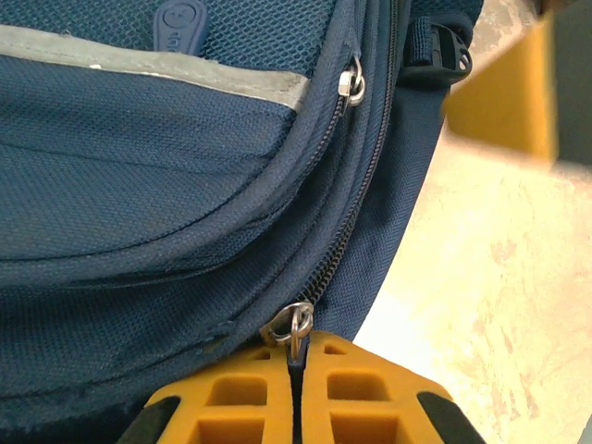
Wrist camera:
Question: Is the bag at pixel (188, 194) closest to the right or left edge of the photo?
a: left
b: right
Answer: a

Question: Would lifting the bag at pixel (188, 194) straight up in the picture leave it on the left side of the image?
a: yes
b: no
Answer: a

